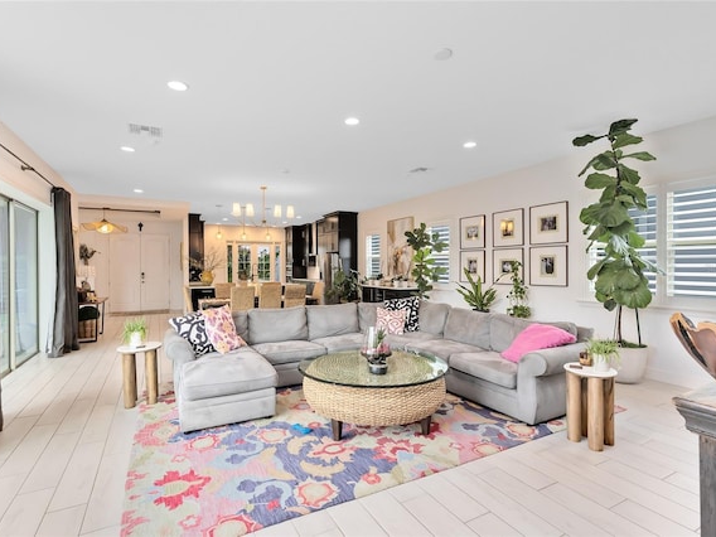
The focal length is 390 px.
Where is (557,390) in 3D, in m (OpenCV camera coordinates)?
(1.70, 1.04, 3.38)

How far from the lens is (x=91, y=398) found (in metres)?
3.87

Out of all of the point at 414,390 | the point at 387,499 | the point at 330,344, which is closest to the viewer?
the point at 387,499

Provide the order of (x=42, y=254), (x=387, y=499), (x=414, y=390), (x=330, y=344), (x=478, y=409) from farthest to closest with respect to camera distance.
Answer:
(x=42, y=254) → (x=330, y=344) → (x=478, y=409) → (x=414, y=390) → (x=387, y=499)

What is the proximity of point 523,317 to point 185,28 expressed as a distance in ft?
17.8

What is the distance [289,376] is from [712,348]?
3894 mm

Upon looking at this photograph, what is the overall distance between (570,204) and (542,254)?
0.76 metres

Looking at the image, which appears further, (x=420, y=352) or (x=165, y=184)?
(x=165, y=184)

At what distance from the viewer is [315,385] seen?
10.3ft

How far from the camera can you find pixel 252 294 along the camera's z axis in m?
6.26

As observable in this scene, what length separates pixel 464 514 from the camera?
84.2 inches

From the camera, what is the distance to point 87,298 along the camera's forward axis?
276 inches

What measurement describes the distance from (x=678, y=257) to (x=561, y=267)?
4.22 feet

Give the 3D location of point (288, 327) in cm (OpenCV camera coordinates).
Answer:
(-87, 72, 480)

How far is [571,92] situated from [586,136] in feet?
2.94

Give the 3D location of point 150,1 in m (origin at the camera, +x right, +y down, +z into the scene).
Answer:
(-1.11, -1.43, 2.06)

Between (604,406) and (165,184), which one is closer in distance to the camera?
(604,406)

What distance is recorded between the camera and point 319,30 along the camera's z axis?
2375mm

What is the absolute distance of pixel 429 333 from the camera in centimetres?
505

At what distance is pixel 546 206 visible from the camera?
18.2ft

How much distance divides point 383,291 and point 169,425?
5.76 meters

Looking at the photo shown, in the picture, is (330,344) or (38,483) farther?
(330,344)

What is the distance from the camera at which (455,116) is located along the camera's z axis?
3792 millimetres
